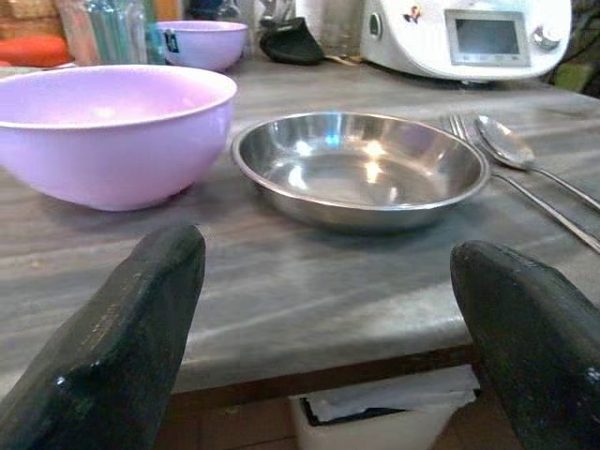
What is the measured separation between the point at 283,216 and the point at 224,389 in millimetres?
105

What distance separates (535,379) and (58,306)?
6.80 inches

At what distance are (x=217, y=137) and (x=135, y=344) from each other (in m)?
0.162

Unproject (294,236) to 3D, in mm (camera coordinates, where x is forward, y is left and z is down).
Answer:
(208, 4, 7)

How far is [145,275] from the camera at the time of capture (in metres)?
0.071

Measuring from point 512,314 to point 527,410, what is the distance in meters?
0.017

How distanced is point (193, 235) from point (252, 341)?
7.2 cm

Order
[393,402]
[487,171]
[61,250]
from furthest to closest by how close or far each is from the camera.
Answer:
[393,402], [487,171], [61,250]

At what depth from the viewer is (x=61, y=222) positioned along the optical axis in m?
0.214

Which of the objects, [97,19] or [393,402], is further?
[393,402]

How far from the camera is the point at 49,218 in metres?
0.216

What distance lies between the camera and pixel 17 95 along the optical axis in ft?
0.720

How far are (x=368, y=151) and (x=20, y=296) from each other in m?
0.227

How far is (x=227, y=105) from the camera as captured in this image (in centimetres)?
20.7

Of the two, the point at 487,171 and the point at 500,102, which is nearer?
the point at 487,171

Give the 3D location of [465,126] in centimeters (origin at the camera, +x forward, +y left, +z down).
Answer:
(38.5, -16.7, -10.0)

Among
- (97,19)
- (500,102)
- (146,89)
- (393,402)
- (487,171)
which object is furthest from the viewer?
(393,402)

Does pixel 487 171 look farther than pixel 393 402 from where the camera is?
No

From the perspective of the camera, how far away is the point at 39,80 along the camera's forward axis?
0.234 meters

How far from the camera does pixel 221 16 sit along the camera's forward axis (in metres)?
0.618

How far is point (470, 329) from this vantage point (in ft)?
0.309

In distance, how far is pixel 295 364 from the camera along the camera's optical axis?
0.150 m

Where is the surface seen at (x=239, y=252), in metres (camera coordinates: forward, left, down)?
(0.195, 0.032, 0.015)
